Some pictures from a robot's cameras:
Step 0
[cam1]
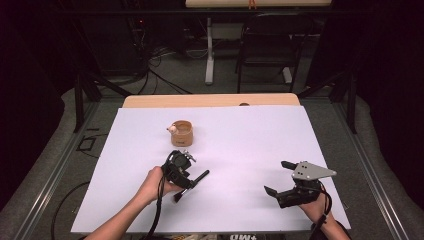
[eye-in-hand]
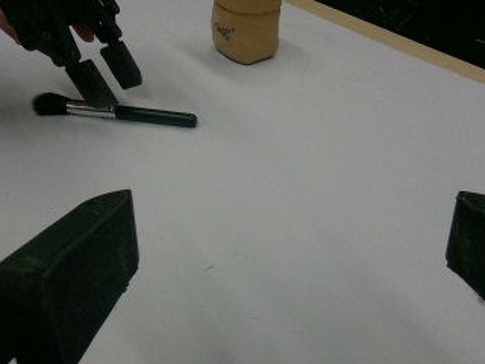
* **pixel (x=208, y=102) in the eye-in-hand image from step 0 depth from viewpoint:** 332 mm
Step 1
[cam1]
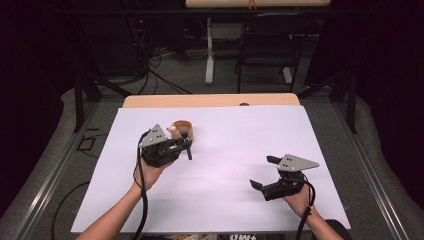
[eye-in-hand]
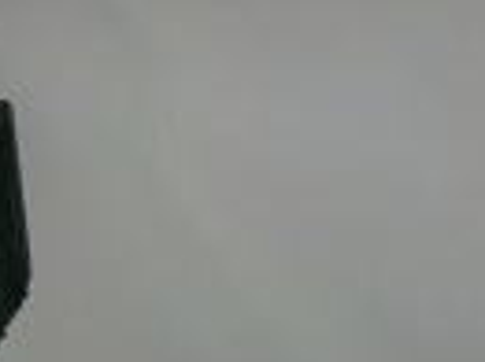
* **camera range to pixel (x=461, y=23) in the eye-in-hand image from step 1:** 272 mm
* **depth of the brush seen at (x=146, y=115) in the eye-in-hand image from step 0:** 301 mm
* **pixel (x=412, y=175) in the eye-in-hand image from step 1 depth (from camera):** 232 mm
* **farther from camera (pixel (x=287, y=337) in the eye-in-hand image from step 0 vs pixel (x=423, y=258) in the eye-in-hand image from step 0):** pixel (x=423, y=258) in the eye-in-hand image from step 0
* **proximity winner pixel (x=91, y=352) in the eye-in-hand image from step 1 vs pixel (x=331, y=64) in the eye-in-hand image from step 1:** pixel (x=91, y=352) in the eye-in-hand image from step 1
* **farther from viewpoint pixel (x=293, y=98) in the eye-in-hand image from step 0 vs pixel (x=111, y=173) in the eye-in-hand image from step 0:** pixel (x=293, y=98) in the eye-in-hand image from step 0
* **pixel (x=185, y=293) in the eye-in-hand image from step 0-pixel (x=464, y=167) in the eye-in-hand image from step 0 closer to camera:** pixel (x=185, y=293) in the eye-in-hand image from step 0
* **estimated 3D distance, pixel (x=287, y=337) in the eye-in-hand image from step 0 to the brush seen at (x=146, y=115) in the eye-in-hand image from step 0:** 220 mm
